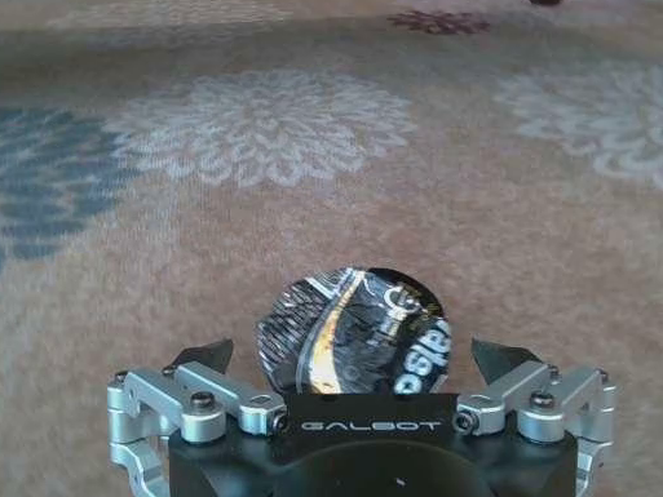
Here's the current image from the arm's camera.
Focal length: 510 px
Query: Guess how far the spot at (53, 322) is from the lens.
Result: approximately 0.300m
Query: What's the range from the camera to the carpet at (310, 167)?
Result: approximately 0.464m
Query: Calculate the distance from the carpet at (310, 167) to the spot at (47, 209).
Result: approximately 0.222m
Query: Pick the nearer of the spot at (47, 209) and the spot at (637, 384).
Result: the spot at (637, 384)
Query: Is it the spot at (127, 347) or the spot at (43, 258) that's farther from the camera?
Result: the spot at (43, 258)
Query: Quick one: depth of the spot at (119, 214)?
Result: approximately 0.394m
